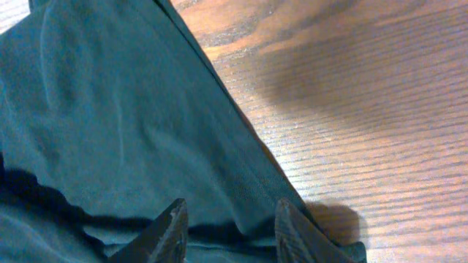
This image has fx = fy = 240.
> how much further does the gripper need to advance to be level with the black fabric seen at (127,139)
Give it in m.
0.109m
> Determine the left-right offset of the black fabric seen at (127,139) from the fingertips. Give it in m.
left: 0.090m
